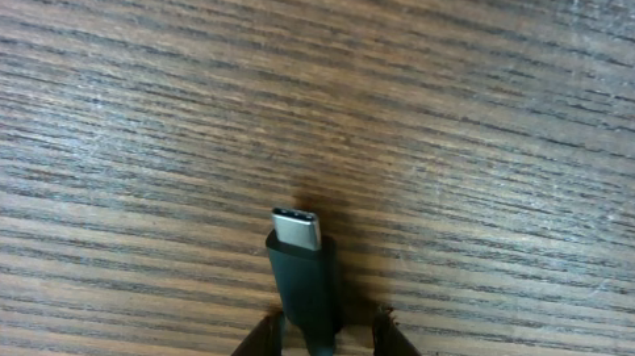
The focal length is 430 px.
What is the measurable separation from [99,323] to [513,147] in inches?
3.60

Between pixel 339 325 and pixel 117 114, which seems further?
pixel 339 325

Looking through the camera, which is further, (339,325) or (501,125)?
(339,325)

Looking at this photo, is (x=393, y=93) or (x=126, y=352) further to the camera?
(x=126, y=352)

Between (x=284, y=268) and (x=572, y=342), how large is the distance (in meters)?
0.068

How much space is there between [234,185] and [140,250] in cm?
2.5

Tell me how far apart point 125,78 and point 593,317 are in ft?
0.332

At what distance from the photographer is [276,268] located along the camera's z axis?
80 millimetres

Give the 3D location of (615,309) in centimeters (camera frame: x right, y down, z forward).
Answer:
(6.3, 2.8, 8.7)

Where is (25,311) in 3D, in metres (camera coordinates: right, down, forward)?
(-0.063, 0.029, 0.092)

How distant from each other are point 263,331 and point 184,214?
0.028 m

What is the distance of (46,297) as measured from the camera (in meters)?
0.090

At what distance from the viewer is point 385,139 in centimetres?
6.6

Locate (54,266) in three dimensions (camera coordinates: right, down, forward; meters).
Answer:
(-0.052, 0.017, 0.084)

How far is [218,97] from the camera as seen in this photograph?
6.4 centimetres

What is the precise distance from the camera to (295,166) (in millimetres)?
70

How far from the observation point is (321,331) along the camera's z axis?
0.294 feet

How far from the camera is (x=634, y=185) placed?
2.76 inches

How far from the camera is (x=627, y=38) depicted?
0.186ft

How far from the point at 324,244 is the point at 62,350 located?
0.071 m

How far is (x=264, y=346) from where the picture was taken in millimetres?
76
